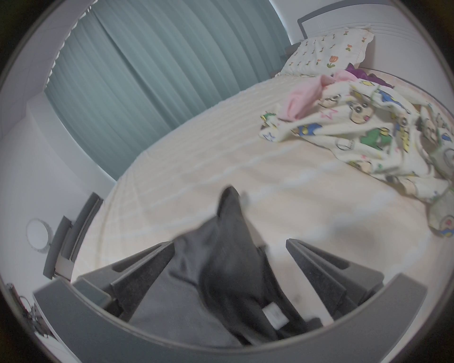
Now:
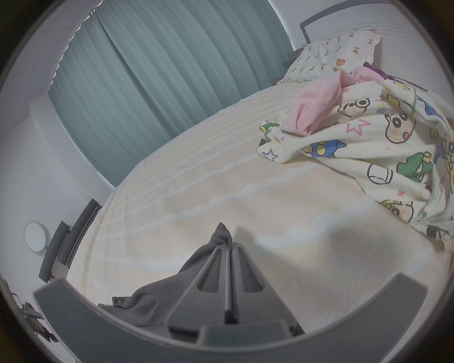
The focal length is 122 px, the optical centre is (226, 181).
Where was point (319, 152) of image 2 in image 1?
[303, 132]
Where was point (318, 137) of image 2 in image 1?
[302, 122]
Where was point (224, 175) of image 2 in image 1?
[234, 152]
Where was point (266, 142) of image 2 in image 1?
[266, 127]
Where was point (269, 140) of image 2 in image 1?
[268, 125]
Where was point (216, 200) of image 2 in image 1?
[229, 168]
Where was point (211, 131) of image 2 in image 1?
[215, 121]
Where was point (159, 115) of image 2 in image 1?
[160, 107]
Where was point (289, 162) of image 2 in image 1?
[283, 141]
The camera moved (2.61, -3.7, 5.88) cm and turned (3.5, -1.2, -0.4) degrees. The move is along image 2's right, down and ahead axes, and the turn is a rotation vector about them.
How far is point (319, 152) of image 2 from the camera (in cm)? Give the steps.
Same point in image 1: (303, 132)
Lens distortion: too large to triangulate
Depth by eye ≈ 11.6 cm
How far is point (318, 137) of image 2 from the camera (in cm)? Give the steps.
Same point in image 1: (302, 122)
Lens distortion: too large to triangulate
Depth by eye ≈ 10.8 cm
